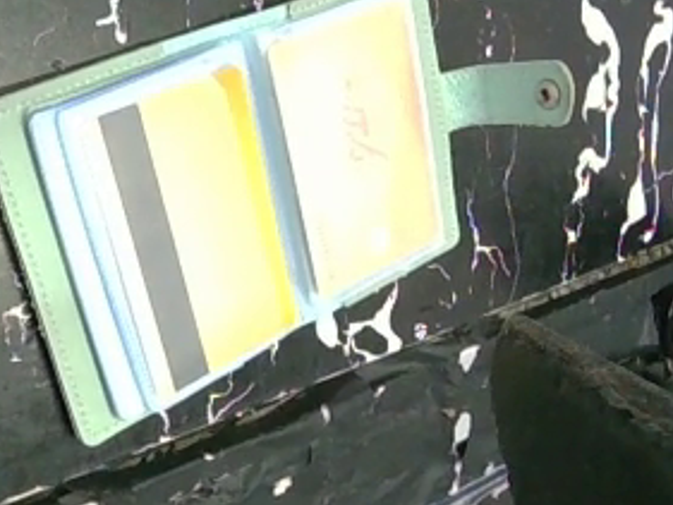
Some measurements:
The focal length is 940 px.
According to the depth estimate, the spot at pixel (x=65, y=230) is 25 cm from the camera.
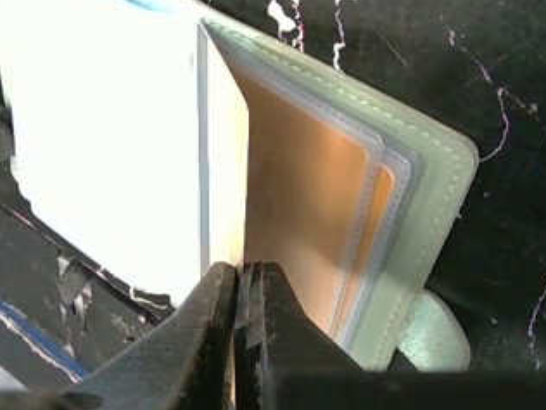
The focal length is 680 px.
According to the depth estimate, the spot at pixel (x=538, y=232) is 14 cm from the camera.
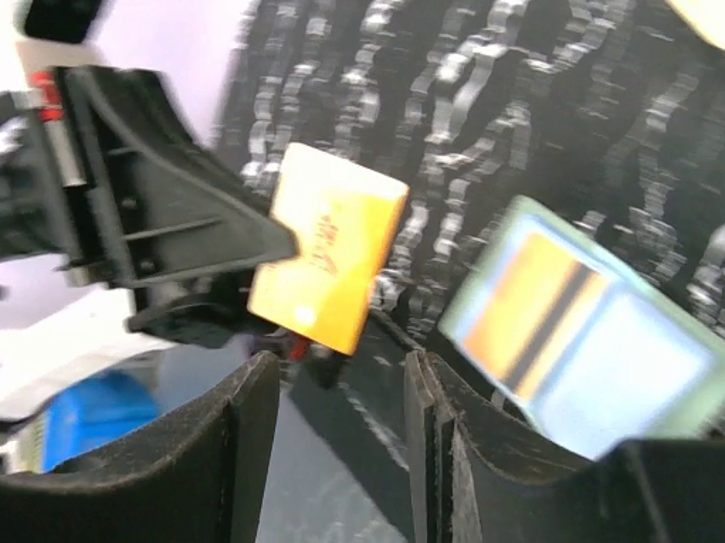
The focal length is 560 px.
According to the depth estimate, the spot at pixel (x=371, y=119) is 46 cm from the camera.
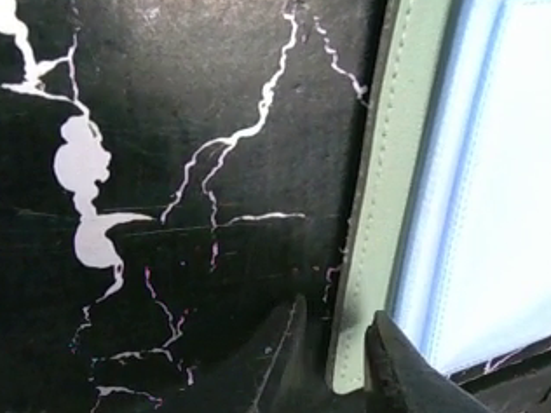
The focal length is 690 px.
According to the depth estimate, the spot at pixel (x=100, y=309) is 13 cm from the camera.
